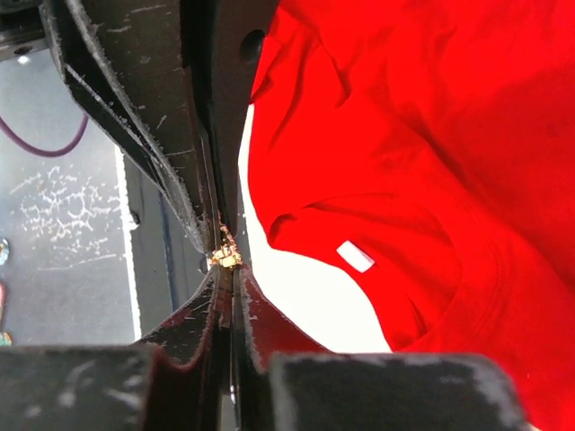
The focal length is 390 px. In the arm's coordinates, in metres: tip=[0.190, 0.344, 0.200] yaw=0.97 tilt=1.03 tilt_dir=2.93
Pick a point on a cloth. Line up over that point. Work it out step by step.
Cloth: at (436, 148)
Going straight down, the gripper lands at: (355, 255)
Error right in the picture ~ 0.056 m
Error up in the picture ~ 0.076 m
Picture right, in the arm's axes = (cos(yaw), sin(yaw)) = (cos(0.97), sin(0.97)) = (0.565, 0.825)
Picture up, in the arm's axes = (-sin(yaw), cos(yaw)) = (-0.825, 0.565)
Move = error right * picture right + error up * picture up = 0.056 * (0.565, 0.825) + 0.076 * (-0.825, 0.565) = (-0.031, 0.089) m
Goal = tip + move = (0.190, 0.344) + (-0.031, 0.089) = (0.159, 0.433) m
Length of the move = sqrt((-0.031)**2 + 0.089**2) = 0.094 m
Already lined up (within 0.02 m)? 0.094 >= 0.02, so no
